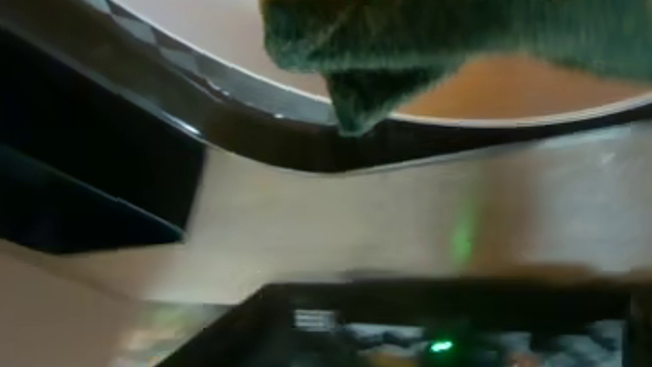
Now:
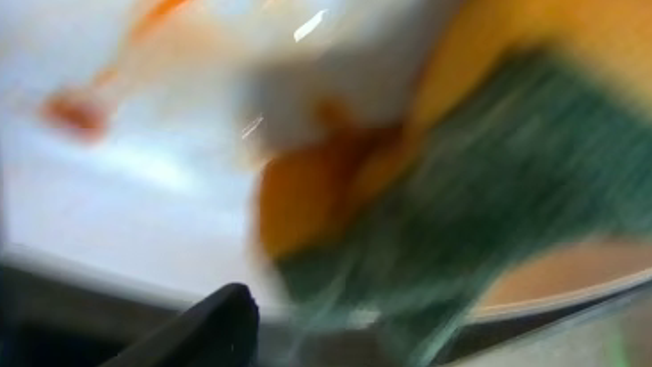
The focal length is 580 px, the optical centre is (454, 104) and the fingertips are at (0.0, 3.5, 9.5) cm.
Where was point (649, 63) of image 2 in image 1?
out of view
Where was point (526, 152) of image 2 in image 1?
out of view
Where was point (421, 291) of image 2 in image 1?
[397, 56]
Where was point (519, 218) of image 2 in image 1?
[510, 12]
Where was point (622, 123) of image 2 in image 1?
out of view
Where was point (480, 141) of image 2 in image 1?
out of view
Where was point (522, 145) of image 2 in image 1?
out of view
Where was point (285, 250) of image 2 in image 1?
out of view
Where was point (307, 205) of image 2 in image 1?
out of view
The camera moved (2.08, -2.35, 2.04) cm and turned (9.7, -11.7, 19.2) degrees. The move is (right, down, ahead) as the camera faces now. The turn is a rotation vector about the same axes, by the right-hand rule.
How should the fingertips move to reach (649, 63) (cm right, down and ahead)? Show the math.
Match in image 1: out of view, so can't triangulate
Depth ≈ 7.9 cm
Right of the camera = (x − centre x) × depth / focal length = (649 − 454) × 7.9 / 580 = 2.7 cm
Down from the camera = (y − centre y) × depth / focal length = (63 − 104) × 7.9 / 580 = -0.6 cm
Offset = (right, down, depth) − fingertips = (2.7, -0.6, 7.9) − (0.0, 3.5, 9.5) = (2.7, -4.1, -1.6) cm
Between the fingers? no
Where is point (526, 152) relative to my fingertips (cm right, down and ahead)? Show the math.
Match in image 1: out of view, so can't triangulate
Depth ≈ 8.0 cm
Right of the camera = (x − centre x) × depth / focal length = (526 − 454) × 8.0 / 580 = 1.0 cm
Down from the camera = (y − centre y) × depth / focal length = (152 − 104) × 8.0 / 580 = 0.7 cm
Offset = (right, down, depth) − fingertips = (1.0, 0.7, 8.0) − (0.0, 3.5, 9.5) = (1.0, -2.8, -1.5) cm
Between the fingers? no
